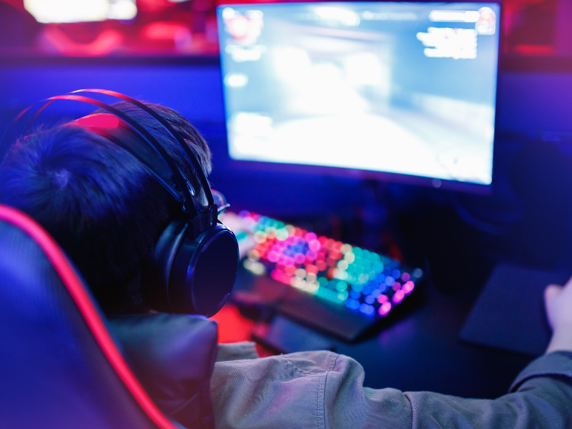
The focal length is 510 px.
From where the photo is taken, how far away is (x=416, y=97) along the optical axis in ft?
3.14

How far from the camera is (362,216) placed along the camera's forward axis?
3.78ft

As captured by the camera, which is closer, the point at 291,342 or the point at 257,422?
the point at 257,422

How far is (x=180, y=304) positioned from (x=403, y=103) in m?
0.68

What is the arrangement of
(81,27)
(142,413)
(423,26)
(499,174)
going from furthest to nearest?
(81,27) > (499,174) > (423,26) > (142,413)

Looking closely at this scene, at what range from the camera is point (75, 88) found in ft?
4.58

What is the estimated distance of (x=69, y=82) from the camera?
1.40 meters

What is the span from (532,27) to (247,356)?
2.59m

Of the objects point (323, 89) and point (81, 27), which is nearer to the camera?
point (323, 89)

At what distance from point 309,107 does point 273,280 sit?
0.38 metres

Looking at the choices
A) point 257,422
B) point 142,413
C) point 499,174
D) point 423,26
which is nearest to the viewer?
point 142,413

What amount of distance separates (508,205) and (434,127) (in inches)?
11.4

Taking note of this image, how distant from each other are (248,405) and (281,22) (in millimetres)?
789

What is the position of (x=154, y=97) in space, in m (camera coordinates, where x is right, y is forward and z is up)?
(-0.35, 1.34, 0.31)

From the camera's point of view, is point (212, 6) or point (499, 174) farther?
point (212, 6)

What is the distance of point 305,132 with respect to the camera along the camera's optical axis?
43.2 inches

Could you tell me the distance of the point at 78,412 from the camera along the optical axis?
30 cm

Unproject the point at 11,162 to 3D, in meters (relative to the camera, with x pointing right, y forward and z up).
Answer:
(-0.22, 0.41, 0.04)

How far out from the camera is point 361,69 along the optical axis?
99 centimetres

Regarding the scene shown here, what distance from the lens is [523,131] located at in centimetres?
106

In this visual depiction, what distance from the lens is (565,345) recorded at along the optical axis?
0.68 m

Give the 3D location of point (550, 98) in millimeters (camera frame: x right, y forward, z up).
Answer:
(524, 1020, 231)

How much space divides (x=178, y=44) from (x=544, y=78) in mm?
3641
